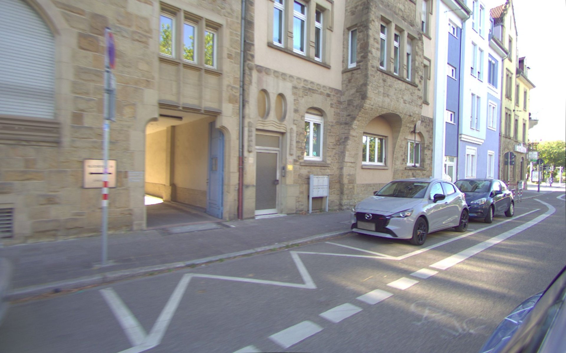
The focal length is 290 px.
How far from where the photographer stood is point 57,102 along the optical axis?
5962 mm

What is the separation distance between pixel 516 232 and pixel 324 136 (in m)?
6.45

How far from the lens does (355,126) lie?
37.1ft

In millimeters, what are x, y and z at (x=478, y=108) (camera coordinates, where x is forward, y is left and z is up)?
(20420, -13885, 4343)

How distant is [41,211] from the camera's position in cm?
577

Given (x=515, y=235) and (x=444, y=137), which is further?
(x=444, y=137)

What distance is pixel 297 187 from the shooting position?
10.1m

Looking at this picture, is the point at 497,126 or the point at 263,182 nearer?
the point at 263,182

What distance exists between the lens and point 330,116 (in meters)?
11.1

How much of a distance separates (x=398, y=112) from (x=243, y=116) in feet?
23.7

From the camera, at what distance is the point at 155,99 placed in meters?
7.09

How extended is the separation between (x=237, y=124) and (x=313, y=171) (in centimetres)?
348

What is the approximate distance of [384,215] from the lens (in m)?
6.52

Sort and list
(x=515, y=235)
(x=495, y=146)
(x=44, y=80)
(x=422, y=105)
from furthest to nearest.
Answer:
(x=495, y=146), (x=422, y=105), (x=515, y=235), (x=44, y=80)

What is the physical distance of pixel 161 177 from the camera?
13744 millimetres

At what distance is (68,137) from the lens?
237 inches

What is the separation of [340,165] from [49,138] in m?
9.09

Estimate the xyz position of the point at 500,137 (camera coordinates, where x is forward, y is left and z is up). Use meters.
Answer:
(24.84, -18.79, 2.90)

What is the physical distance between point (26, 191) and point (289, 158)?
268 inches

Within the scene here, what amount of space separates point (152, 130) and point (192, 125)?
4445 mm

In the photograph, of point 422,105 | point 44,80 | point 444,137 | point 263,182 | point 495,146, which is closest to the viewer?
point 44,80

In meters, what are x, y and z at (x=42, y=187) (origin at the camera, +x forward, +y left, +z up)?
(5.77, 4.68, -0.27)

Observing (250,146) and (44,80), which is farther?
(250,146)
